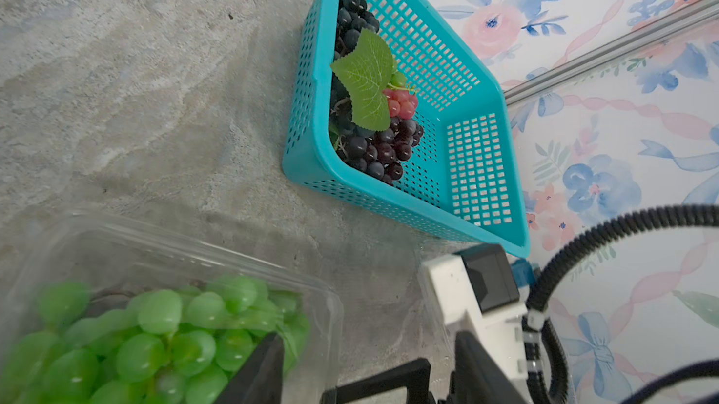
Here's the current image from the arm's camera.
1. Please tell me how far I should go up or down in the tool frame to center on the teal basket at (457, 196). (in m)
0.181 metres down
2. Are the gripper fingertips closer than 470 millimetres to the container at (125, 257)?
yes
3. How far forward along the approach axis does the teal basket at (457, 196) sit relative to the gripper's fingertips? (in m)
0.353 metres
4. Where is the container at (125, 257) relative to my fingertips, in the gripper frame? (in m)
0.155 metres left, 0.058 metres down, 0.097 metres forward
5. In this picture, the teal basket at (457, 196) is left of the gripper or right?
right
